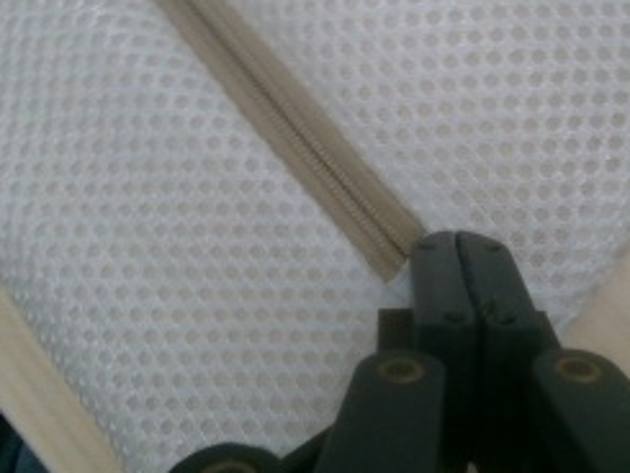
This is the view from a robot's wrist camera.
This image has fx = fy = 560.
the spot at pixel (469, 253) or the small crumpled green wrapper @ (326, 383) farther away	Not in the image.
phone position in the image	Not in the image.
